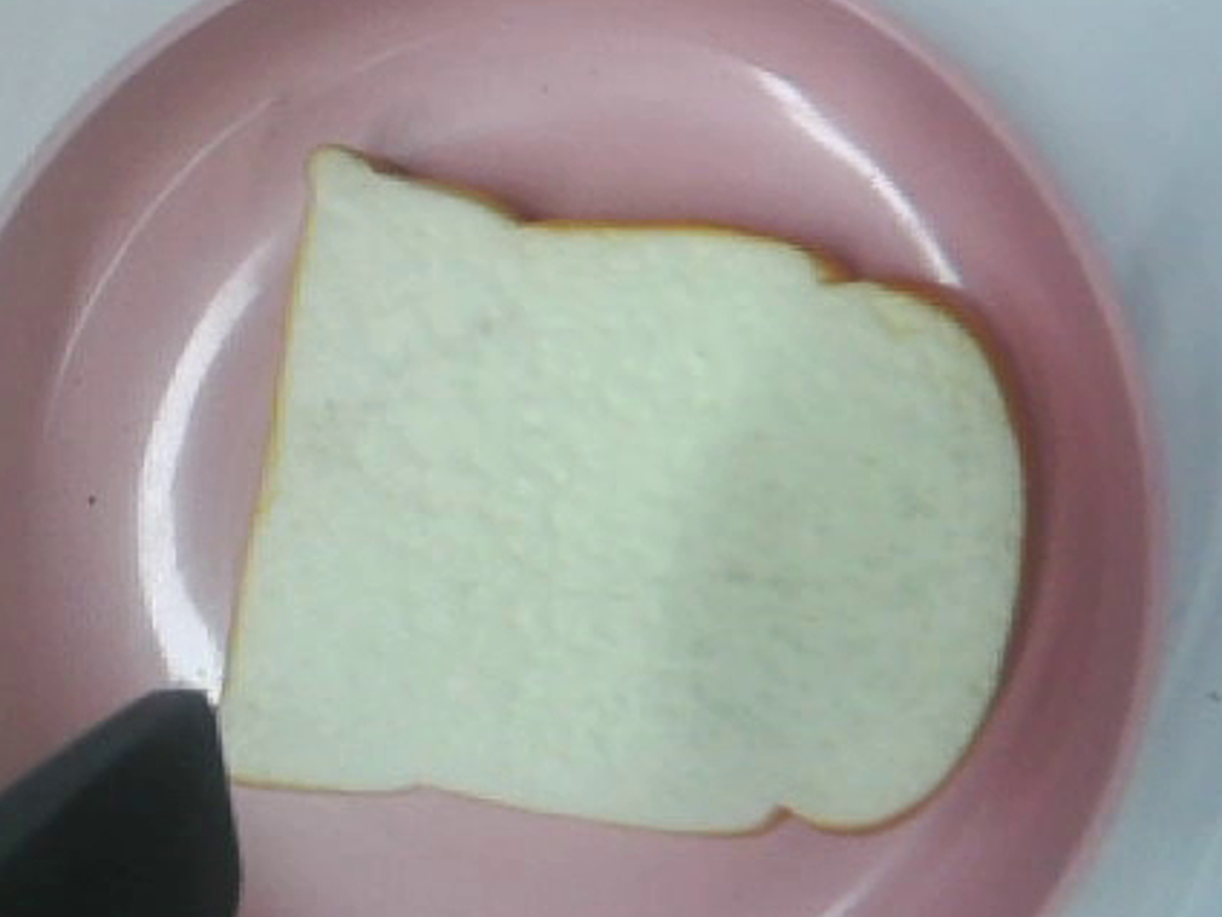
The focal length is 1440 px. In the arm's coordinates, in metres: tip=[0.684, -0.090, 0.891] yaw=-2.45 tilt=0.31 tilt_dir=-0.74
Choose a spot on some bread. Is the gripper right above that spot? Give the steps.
Bread: pixel (644, 514)
Going straight down, the gripper lands at: (771, 535)
Offset right in the image ≈ -0.022 m
Offset up in the image ≈ 0.003 m
Image right, in the arm's axes = (cos(yaw), sin(yaw)) = (cos(-2.45), sin(-2.45)) = (-0.770, -0.638)
Image up, in the arm's axes = (-sin(yaw), cos(yaw)) = (0.638, -0.770)
Move = offset right * image right + offset up * image up = -0.022 * (-0.770, -0.638) + 0.003 * (0.638, -0.770) = (0.019, 0.012) m
Target = tip + move = (0.684, -0.090) + (0.019, 0.012) = (0.703, -0.078) m
Distance to move = sqrt(0.019^2 + 0.012^2) = 0.022 m
Lined up (within 0.02 m)? 0.022 >= 0.02, so no
